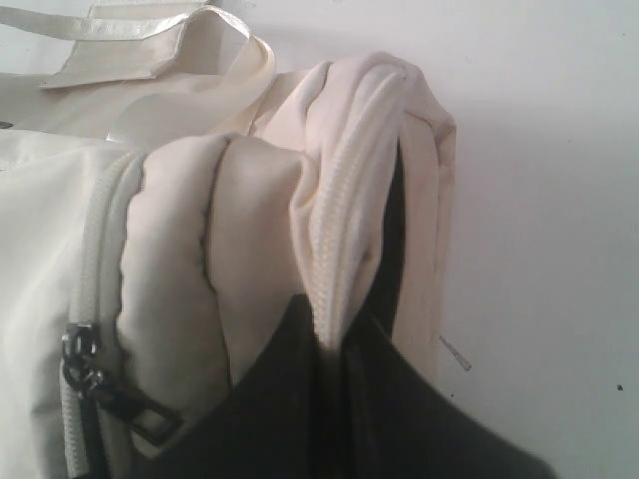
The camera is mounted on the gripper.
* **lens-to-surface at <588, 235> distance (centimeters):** 28.7
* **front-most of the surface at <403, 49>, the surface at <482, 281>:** surface at <482, 281>
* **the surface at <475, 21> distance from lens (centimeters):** 33.8
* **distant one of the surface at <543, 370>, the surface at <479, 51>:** surface at <479, 51>
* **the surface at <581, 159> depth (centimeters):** 29.9
